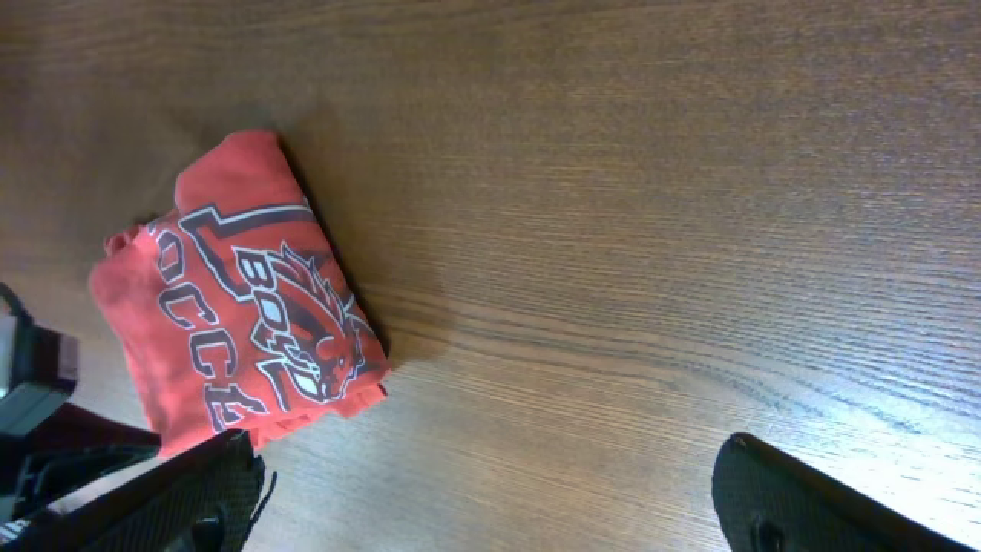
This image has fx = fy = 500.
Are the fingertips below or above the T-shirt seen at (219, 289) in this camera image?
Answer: below
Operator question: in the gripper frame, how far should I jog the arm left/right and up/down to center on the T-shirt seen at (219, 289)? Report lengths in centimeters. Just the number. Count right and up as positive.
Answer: -15.4, -5.5
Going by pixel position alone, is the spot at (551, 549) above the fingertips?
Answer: no
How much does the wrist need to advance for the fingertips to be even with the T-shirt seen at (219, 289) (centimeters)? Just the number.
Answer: 18.2
